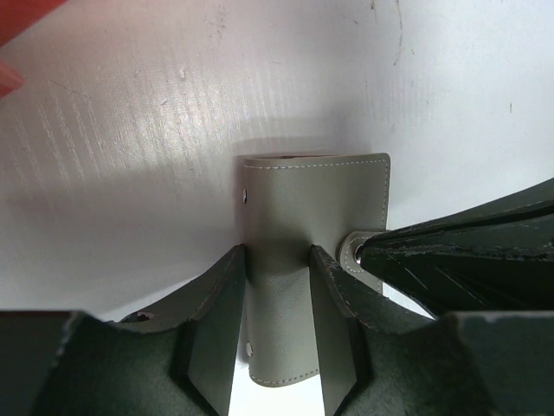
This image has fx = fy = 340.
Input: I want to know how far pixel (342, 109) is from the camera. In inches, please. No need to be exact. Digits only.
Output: 6
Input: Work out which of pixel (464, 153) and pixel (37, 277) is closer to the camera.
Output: pixel (37, 277)
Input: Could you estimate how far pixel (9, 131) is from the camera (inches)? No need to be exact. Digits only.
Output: 4
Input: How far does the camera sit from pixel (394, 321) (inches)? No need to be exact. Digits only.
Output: 3
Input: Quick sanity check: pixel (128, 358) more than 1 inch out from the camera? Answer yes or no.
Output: Yes.
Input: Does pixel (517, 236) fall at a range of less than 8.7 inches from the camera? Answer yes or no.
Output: Yes.
